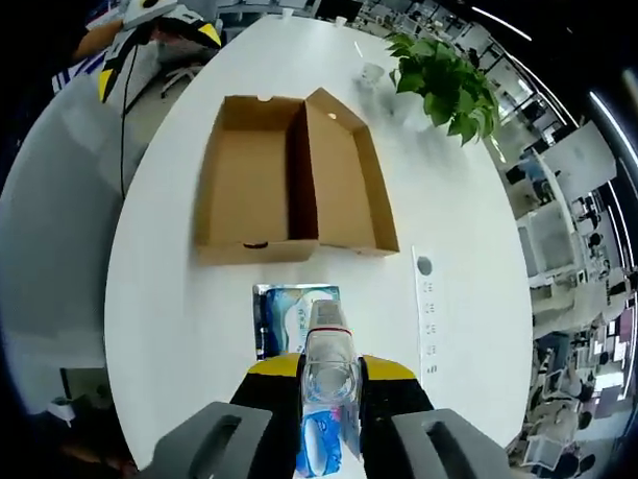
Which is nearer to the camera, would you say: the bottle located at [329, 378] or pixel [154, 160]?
The bottle located at [329, 378] and pixel [154, 160] differ in depth, and the closer of them is the bottle located at [329, 378].
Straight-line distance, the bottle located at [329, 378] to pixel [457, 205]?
Straight-line distance, the bottle located at [329, 378] to pixel [457, 205]: 586 mm.
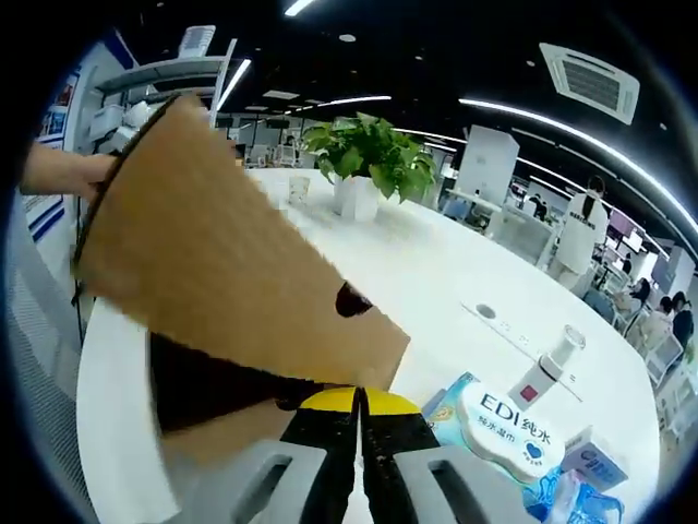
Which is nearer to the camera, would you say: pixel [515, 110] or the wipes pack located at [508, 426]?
Pixel [515, 110] and the wipes pack located at [508, 426] differ in depth, and the closer of them is the wipes pack located at [508, 426].
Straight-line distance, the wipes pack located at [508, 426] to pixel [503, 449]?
Straight-line distance, the wipes pack located at [508, 426] to pixel [503, 449]: 23 mm.
